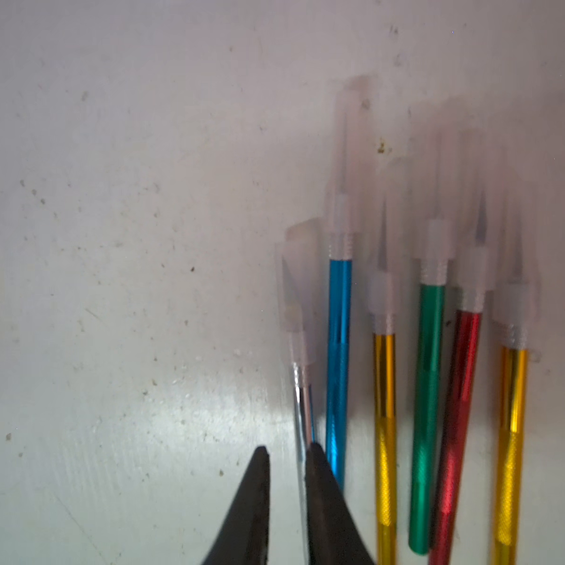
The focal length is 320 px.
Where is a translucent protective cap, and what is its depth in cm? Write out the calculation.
Pixel: (298, 263)
Opposite edges: (298, 224), (298, 363)
Size in the image = 363 − 224 = 139 px
True size ≈ 5.0 cm
Distance = focal length × true size / size in the image = 320 × 5.0 / 139 = 11.5 cm
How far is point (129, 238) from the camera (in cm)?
12.7
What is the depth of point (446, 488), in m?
0.114
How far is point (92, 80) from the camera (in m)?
0.121
